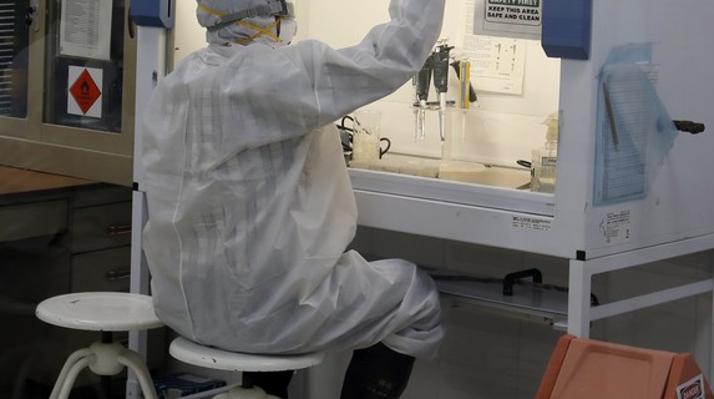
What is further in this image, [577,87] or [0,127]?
[0,127]

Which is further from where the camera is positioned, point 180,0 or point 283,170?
point 180,0

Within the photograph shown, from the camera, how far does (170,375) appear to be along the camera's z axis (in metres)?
3.98

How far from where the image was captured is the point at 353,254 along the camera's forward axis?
2932 millimetres

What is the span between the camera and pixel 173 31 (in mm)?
3461

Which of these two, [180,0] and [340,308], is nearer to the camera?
[340,308]

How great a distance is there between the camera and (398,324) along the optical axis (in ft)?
9.60

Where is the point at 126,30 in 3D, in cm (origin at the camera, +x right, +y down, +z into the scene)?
(-65, -47, 381)

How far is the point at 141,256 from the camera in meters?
3.46

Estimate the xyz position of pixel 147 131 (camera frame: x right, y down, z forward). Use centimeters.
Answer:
(-45, -15, 293)

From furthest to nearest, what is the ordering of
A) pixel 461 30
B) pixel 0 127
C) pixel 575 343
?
pixel 0 127 → pixel 461 30 → pixel 575 343

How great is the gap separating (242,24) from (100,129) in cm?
113

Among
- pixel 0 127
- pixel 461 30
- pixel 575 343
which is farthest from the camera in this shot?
pixel 0 127

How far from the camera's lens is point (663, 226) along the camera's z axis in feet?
9.81

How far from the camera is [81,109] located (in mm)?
3895

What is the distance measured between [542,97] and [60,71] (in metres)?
1.49

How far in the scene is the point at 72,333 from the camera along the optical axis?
400cm

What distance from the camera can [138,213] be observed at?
3445mm

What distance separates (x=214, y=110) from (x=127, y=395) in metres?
1.03

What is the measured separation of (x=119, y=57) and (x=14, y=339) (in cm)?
87

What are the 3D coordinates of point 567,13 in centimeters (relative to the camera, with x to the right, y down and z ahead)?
(41, -37, 269)

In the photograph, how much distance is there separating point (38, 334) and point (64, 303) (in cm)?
97

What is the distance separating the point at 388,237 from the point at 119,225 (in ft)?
2.83
